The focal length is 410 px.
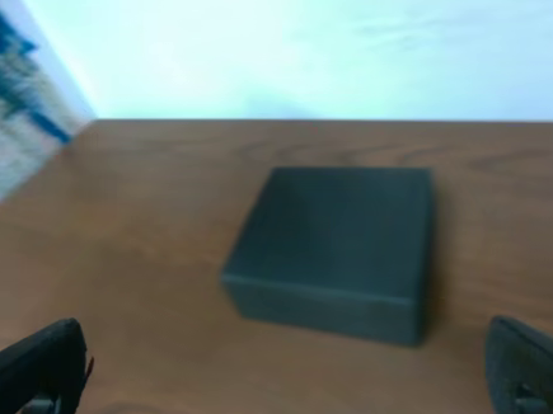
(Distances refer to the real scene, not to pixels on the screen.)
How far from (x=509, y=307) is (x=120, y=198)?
640 mm

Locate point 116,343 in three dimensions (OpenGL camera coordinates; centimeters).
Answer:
(-20.2, -17.2, -52.3)

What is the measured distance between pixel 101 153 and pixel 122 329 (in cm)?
52.2

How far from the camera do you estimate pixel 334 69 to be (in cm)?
71.8

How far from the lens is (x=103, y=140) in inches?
38.18

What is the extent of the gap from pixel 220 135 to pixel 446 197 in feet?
1.519

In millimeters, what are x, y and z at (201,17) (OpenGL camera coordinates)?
(-141, 359, -768)

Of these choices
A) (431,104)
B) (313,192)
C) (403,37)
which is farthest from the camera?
(431,104)

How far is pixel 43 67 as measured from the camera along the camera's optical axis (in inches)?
38.69

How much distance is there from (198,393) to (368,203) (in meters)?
0.273

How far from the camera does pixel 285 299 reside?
42.3 centimetres

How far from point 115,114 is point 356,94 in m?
0.662

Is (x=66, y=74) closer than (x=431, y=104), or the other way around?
(x=431, y=104)

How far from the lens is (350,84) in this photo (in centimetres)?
72.4

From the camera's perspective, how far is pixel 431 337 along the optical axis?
0.413 m

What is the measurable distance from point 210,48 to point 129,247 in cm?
41.9

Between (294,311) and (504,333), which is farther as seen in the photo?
(294,311)

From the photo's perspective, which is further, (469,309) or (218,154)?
(218,154)

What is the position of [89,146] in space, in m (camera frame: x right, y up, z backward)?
(-0.440, 0.143, -0.969)

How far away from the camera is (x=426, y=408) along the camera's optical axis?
1.210ft

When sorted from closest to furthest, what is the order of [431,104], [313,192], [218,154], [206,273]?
[313,192] < [206,273] < [431,104] < [218,154]

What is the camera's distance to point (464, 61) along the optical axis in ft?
2.014

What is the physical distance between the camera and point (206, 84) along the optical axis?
0.871 metres
